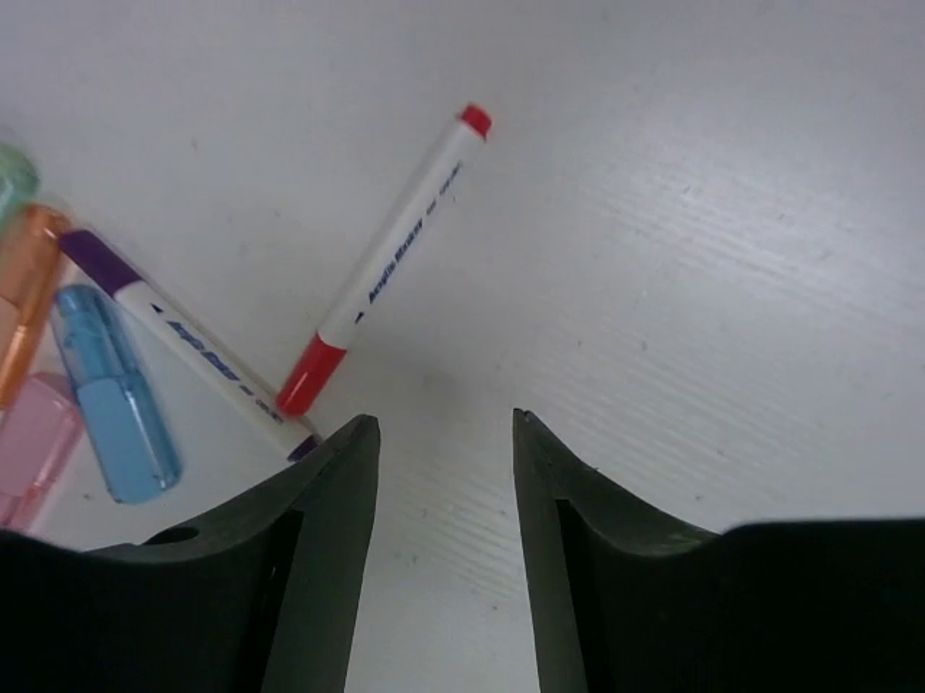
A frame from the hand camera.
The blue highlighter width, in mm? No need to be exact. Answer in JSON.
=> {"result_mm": 25}
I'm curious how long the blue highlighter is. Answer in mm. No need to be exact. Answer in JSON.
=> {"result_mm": 83}
